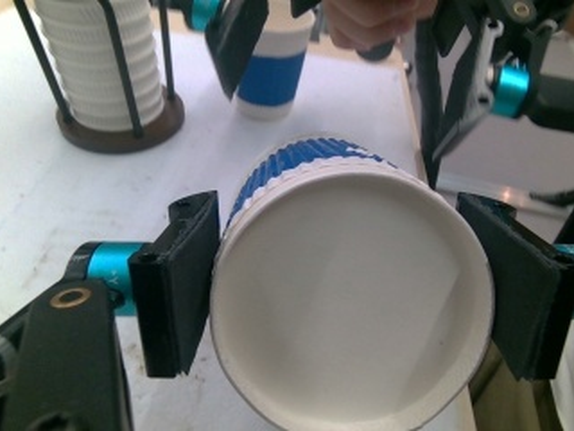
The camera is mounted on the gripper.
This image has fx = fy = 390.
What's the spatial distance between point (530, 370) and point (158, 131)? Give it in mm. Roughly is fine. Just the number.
331
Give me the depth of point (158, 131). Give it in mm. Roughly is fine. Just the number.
341
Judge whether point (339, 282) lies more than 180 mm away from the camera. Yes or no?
No
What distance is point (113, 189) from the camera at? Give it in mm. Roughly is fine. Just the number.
304
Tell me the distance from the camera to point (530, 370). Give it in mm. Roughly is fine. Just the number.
65
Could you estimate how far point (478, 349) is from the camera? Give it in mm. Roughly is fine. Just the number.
74
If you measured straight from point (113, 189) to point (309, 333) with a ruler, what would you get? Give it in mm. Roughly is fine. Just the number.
266
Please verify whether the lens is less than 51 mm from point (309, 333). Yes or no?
No
